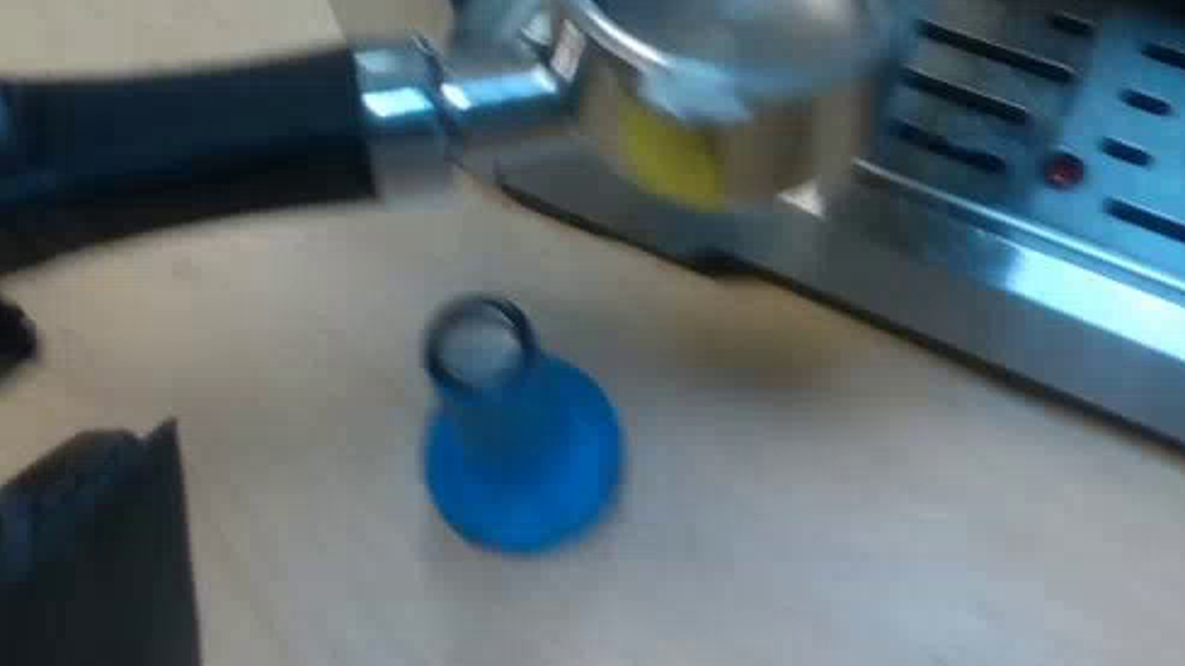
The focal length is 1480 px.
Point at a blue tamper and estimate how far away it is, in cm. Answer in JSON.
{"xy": [524, 427], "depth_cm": 33.6}
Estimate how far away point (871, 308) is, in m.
0.37
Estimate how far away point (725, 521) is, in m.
0.37
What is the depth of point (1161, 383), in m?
0.34
